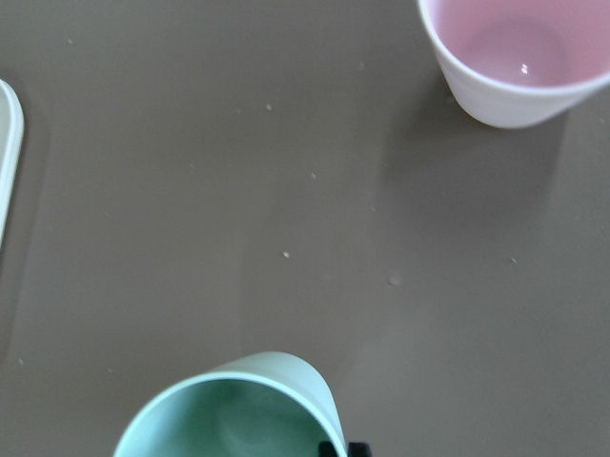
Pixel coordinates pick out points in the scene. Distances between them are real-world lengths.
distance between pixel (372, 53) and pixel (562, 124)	101 millimeters
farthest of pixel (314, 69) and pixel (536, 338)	Pixel (314, 69)
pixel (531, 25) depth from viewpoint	213 millimeters
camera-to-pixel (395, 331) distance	228 millimeters
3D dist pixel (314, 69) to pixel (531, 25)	110 millimeters
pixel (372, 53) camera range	237 millimeters
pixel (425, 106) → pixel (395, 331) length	118 millimeters
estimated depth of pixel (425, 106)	227 millimeters
